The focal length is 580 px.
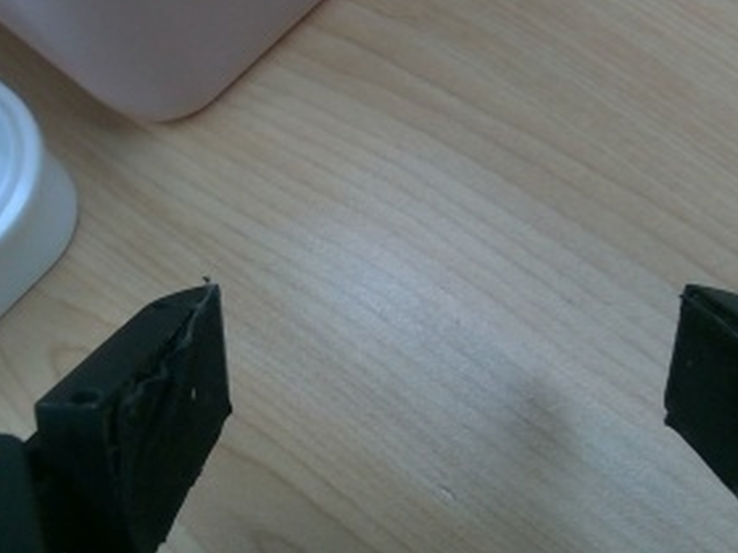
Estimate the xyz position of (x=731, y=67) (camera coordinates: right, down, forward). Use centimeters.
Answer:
(10.7, -6.2, 16.3)

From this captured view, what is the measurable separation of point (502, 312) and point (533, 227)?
25mm

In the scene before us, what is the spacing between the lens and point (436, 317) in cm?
14.4

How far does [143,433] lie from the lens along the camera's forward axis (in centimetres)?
6.9

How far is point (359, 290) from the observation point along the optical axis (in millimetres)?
147

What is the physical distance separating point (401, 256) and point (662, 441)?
78 mm

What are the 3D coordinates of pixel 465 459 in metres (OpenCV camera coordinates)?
(0.023, 0.043, 0.133)

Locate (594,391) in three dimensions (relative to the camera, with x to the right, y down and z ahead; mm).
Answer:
(55, 28, 137)

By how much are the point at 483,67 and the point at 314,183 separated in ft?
0.199

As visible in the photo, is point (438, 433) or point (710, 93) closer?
point (438, 433)

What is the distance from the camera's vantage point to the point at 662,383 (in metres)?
0.137

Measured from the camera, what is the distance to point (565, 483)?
0.131 meters

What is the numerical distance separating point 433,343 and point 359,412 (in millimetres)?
25

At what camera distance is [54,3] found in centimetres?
12.4

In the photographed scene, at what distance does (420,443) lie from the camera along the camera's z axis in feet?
0.442

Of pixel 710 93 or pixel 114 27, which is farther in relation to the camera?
pixel 710 93

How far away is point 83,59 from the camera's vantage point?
140 mm

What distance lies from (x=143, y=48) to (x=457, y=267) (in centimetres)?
9.2

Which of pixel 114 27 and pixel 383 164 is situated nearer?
pixel 114 27

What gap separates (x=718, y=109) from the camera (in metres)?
0.159

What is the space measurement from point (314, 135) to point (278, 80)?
2.1 centimetres
